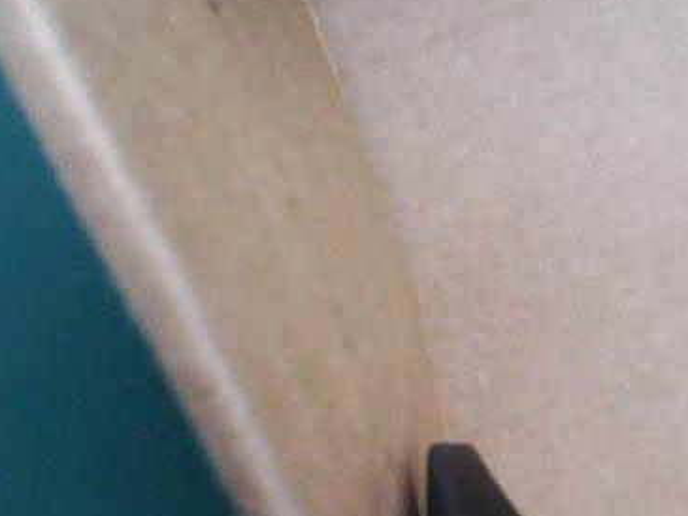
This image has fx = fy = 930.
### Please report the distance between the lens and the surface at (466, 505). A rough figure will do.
10 cm

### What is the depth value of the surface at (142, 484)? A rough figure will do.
18 cm

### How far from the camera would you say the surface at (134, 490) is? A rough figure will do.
18 cm

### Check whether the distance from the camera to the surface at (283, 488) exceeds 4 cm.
yes

